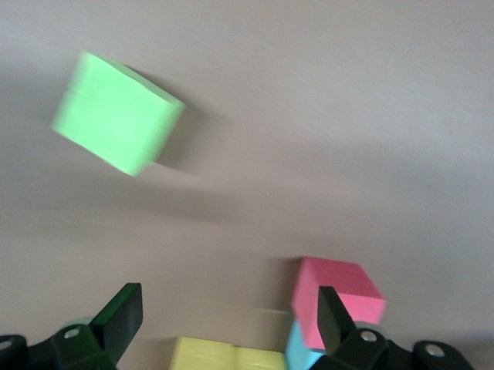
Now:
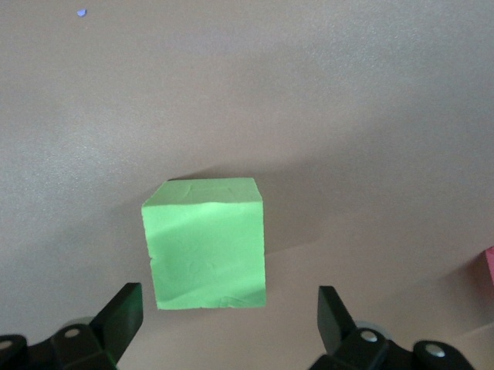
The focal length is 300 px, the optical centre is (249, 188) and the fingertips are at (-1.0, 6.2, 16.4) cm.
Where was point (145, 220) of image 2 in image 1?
[88, 62]
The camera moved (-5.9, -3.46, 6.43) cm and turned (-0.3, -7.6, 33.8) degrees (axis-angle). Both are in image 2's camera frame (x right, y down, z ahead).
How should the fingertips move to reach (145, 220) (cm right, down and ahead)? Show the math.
In image 1: (88, 62)
Lens distortion: small
Corrected for the turn = (88, 62) rotated by (0.3, 7.6, -33.8) degrees = (95, 162)
Disparity in y = 162 - 220 = -58 px
Pixels from centre = 162 - 188 = -26 px
Depth = (focal length · move down - pixels from centre · move ahead) / disparity = (300 · (-3.46) - (-26) · 6.43) / (-58) = (-1038 - (-167.18)) / (-58) = -870.82 / (-58) = 15.0 cm
Right of the camera = (x - centre x) · depth / focal length = (145 - 249) · 15.0 / 300 = -5.2 cm
Down from the camera = (y - centre y) · depth / focal length = (220 - 188) · 15.0 / 300 = 1.6 cm
From the fingertips = (right, down, depth) - fingertips = (-5.2, 1.6, 15.0) - (-1.0, 6.2, 16.4) = (-4.2, -4.6, -1.4) cm
Between the fingers? no
